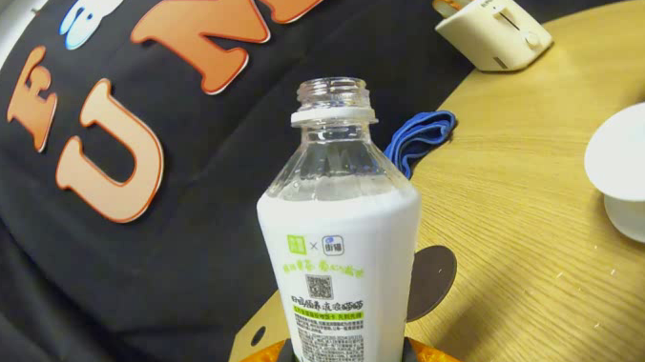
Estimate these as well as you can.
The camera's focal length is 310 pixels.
Operator: At what distance from the camera does pixel 113,116 appear? [inches]
Robot: 22.0 inches from the camera.
Operator: What's the depth of pixel 376,31 in this frame? [inches]
Robot: Its depth is about 22.3 inches.
Operator: what depth is pixel 244,136 at
[inches]
Robot: Roughly 23.3 inches.
Operator: Estimate how far from the lens pixel 439,115 is. [inches]
Robot: The camera is 20.1 inches from pixel 439,115.
